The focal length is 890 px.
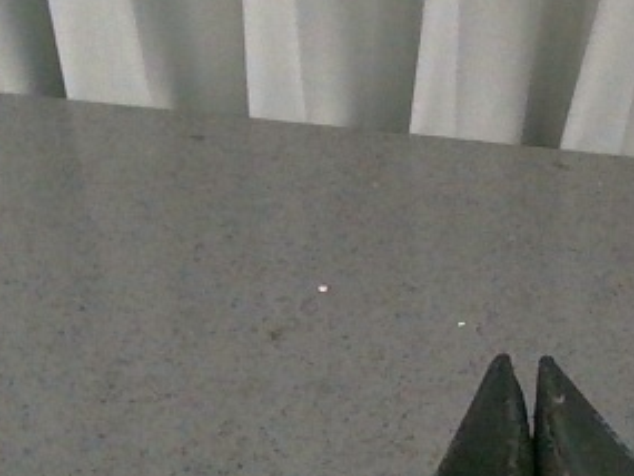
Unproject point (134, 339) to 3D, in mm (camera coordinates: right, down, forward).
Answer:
(-98, 55, 504)

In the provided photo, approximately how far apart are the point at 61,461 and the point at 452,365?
0.650 feet

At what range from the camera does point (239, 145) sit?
683 mm

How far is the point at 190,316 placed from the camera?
518 millimetres

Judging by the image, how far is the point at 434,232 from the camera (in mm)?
580

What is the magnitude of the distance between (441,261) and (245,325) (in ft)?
0.424

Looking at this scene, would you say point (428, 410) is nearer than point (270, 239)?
Yes

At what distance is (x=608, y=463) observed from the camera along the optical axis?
0.077 meters

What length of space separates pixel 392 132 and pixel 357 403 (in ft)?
1.022

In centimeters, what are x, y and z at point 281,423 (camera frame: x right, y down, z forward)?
(-1.6, 9.1, 44.6)

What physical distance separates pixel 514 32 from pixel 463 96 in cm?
6.5

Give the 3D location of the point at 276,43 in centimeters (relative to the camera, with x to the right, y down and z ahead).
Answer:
(-2.8, -14.4, 66.1)

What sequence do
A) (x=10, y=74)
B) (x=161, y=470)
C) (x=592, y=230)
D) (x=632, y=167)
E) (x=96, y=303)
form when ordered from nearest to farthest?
(x=161, y=470) < (x=96, y=303) < (x=592, y=230) < (x=632, y=167) < (x=10, y=74)

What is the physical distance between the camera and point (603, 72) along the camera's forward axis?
1.988ft

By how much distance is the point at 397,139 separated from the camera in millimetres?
686

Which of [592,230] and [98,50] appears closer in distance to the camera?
[592,230]

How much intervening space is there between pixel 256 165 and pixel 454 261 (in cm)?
18.2

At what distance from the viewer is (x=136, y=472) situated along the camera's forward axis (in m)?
0.426

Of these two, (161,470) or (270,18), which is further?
(270,18)

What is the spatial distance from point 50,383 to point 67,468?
60 millimetres

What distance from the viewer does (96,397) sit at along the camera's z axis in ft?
1.533

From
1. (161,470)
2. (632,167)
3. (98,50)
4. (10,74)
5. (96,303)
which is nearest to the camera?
(161,470)

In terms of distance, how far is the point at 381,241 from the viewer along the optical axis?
57.3 cm
